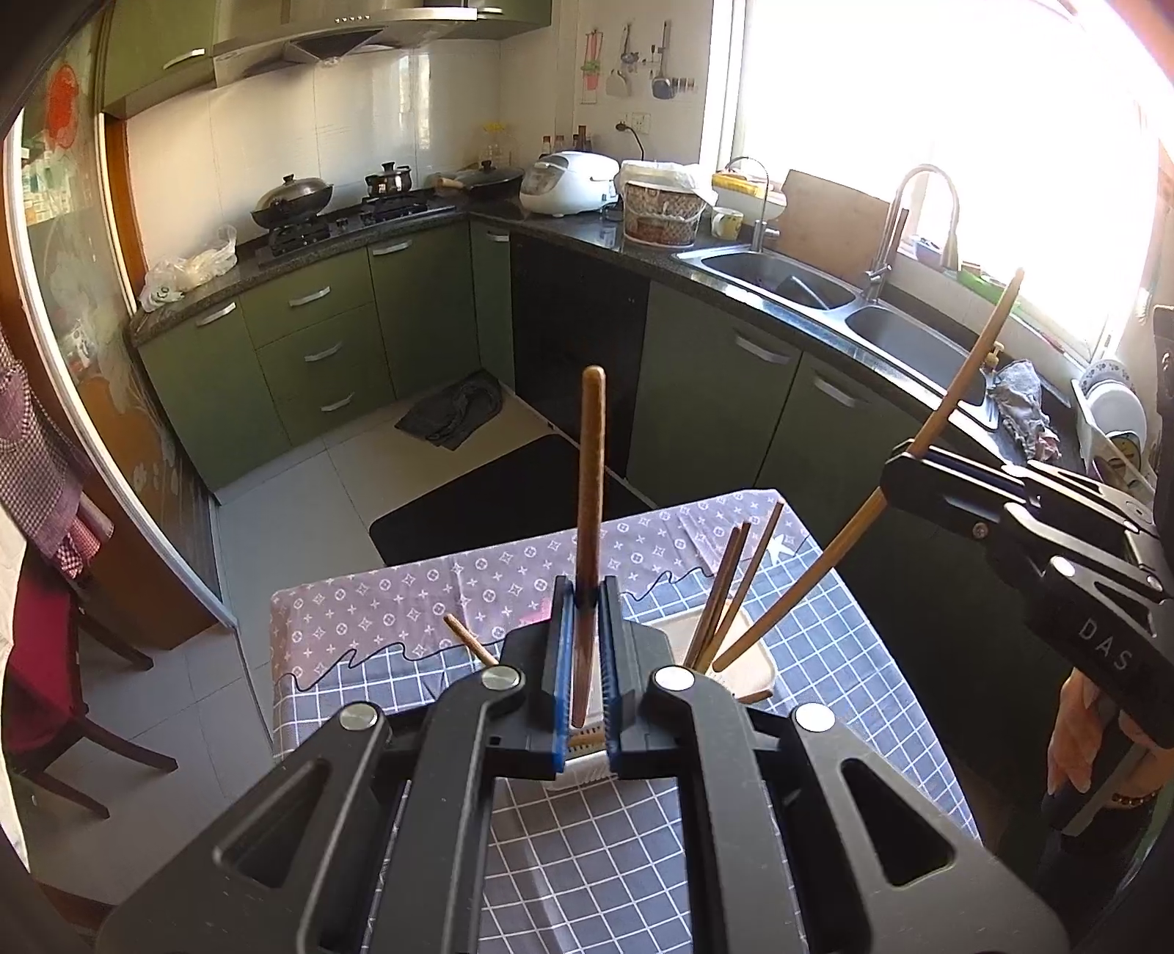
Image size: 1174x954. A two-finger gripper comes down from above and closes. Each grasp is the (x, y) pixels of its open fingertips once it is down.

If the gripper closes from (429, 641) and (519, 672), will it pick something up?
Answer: No

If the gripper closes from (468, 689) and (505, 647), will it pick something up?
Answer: No

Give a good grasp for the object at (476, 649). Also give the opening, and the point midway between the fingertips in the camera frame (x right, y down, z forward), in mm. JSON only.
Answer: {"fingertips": [[459, 602], [490, 718]], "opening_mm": 64, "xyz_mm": [-52, 84, 198]}

